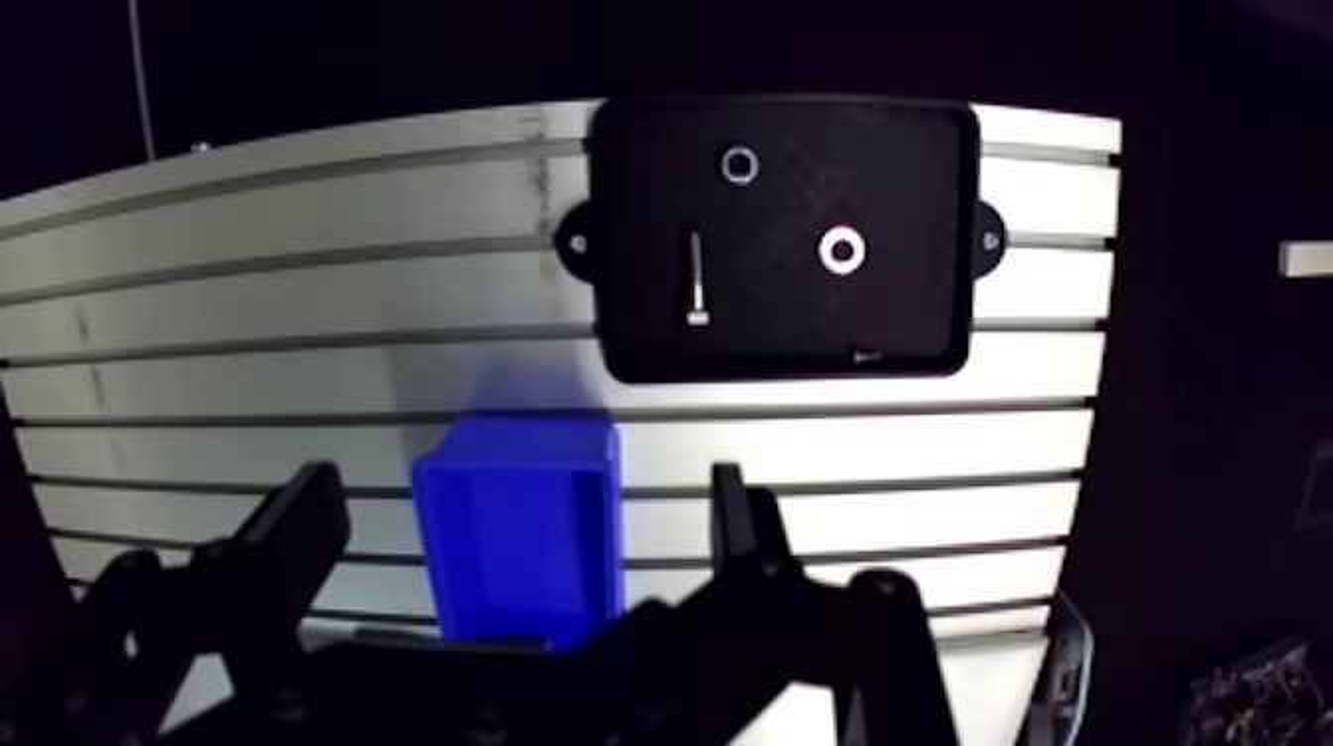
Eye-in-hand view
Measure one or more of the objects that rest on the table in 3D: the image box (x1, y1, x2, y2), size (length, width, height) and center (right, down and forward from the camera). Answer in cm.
1. black tray: [585, 97, 980, 383], [20.4, 14.8, 1.6], [6.4, -6.9, 38.9] cm

